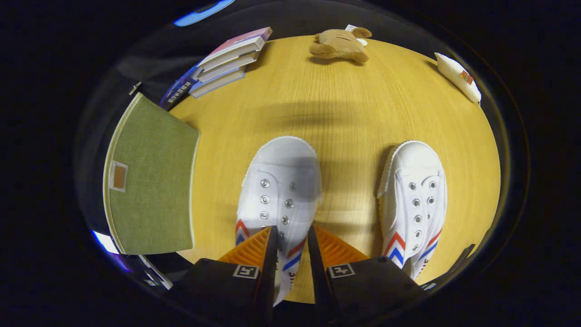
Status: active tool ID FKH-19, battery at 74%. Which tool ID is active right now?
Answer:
The active tool ID is FKH-19.
what is distance between the table at (344, 109) and point (316, 62)
Use a full sentence.
Answer:
From the table at (344, 109) to point (316, 62) it is 168 millimeters.
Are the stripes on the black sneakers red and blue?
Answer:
The sneakers with red and blue stripes are white, not black.
Does point (209, 90) or point (387, 110) sit farther from the camera? Use a full sentence.
Answer:
Of point (209, 90) and point (387, 110), the one sitting further away is point (209, 90).
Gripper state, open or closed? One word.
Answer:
Open
Tell me how far into the scene the table at (344, 109) sits, measured from the camera. Use a full sentence.
Answer:
Measured from the camera, the table at (344, 109) is 195 millimeters away.
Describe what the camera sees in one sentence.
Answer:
A fisheye view of a wood-grain surface with a pair of white sneakers, a small brown plush-looking item, a stack of books, a green fabric item and a white item near the edge, with gripper fingers at the bottom.
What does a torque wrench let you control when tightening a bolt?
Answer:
The amount of torque applied
What distance separates point (387, 110) from point (326, 104)? Use a full sentence.
Answer:
The straight-line distance between point (387, 110) and point (326, 104) is 96 millimeters.
